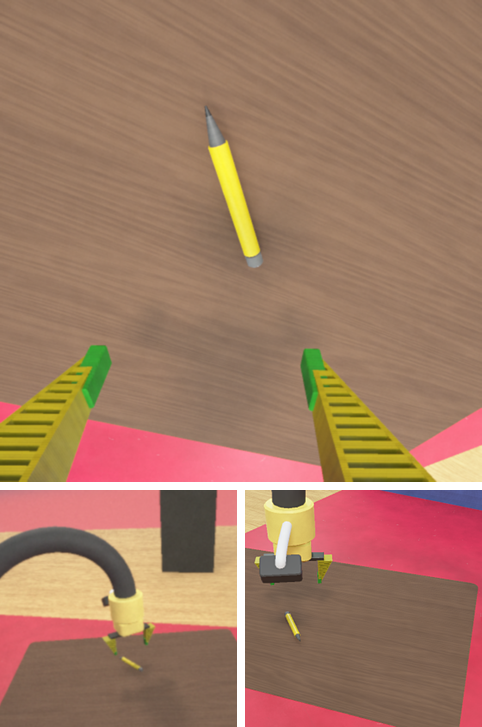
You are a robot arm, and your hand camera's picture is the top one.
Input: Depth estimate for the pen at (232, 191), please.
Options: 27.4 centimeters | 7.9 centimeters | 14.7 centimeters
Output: 14.7 centimeters
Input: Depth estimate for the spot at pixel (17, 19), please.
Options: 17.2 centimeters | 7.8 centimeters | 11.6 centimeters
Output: 11.6 centimeters
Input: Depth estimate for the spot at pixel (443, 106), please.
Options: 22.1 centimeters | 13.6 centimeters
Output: 13.6 centimeters
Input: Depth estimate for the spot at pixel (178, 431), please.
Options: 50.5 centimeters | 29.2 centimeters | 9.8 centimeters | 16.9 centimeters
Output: 29.2 centimeters
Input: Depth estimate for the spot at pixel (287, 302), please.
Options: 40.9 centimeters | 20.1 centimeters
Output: 20.1 centimeters
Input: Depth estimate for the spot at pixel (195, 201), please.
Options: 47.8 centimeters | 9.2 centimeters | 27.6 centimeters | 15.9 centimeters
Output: 15.9 centimeters
